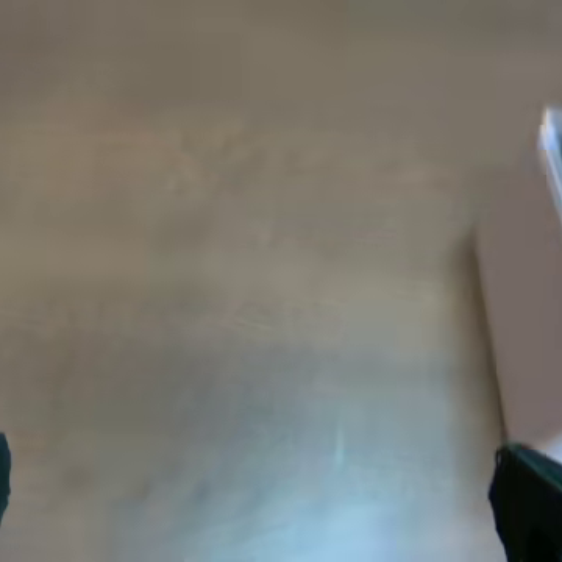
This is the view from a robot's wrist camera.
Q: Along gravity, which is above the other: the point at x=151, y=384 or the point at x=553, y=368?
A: The point at x=553, y=368.
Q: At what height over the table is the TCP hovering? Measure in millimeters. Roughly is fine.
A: 183 millimetres.
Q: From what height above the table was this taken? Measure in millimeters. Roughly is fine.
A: 280 millimetres.
